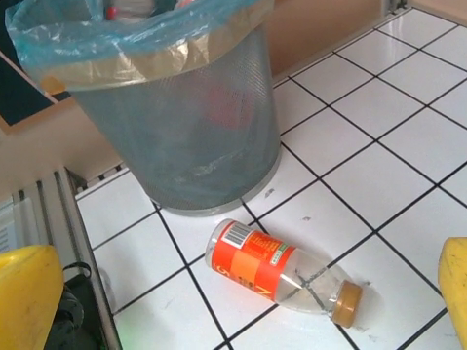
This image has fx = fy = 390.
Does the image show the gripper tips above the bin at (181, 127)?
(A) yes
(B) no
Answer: B
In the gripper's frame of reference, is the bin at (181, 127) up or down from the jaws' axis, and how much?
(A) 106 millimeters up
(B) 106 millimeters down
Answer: B
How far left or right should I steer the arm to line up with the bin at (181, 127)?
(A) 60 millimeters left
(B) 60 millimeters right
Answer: A
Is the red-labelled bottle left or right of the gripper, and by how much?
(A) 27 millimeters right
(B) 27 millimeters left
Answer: A
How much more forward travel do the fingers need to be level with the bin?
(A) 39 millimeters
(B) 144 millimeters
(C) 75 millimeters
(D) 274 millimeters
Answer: D
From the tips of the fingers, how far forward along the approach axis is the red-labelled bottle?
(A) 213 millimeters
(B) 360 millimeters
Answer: A
